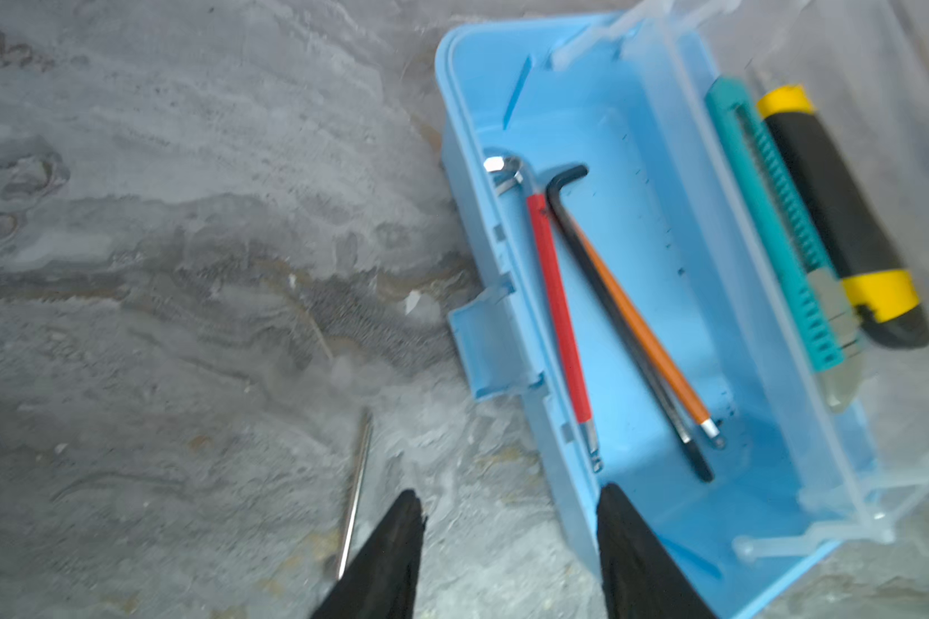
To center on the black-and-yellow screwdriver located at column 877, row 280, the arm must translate right.
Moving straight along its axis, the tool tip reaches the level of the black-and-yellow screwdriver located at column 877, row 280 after 101 millimeters.
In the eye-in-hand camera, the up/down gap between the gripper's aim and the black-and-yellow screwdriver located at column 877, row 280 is 11 millimeters up.
